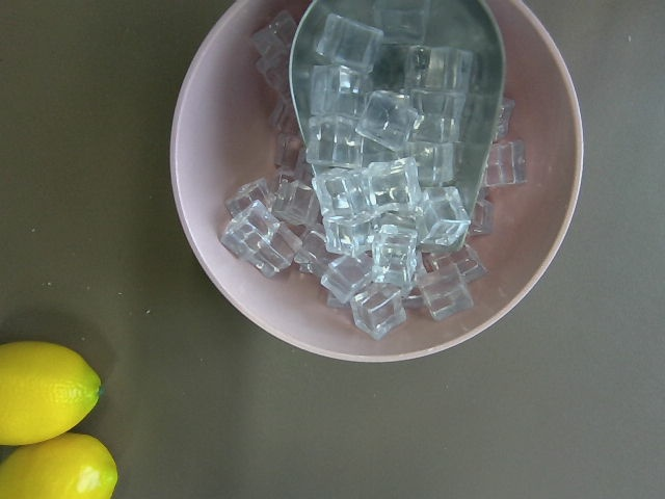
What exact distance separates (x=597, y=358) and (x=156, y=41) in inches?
15.03

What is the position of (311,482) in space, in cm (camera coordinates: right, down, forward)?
(-1.8, 18.4, 37.5)

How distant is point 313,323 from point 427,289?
2.68 inches

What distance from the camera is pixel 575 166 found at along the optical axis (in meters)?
0.23

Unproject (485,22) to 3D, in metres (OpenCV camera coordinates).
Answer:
(0.064, -0.096, 0.203)

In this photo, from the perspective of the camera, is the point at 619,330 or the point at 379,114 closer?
the point at 379,114

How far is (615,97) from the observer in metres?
0.32

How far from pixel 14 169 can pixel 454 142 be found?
29.6cm

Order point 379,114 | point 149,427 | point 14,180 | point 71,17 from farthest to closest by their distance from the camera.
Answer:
point 149,427, point 14,180, point 71,17, point 379,114

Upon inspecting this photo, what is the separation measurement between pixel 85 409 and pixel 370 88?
28.5 cm

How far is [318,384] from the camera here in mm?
360

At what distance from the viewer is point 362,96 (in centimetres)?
23.9

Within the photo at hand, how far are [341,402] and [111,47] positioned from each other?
0.970 feet

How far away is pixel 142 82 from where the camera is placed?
320 mm

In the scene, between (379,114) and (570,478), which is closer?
(379,114)

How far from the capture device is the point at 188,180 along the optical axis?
9.66 inches

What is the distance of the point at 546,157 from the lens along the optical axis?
0.26m

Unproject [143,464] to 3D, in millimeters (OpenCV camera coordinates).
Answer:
(-148, 168, 374)

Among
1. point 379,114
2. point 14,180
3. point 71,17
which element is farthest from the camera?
point 14,180

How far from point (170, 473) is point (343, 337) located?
0.21 meters

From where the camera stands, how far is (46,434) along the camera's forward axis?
0.32m

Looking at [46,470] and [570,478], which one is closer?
[46,470]

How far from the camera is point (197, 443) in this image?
370 mm
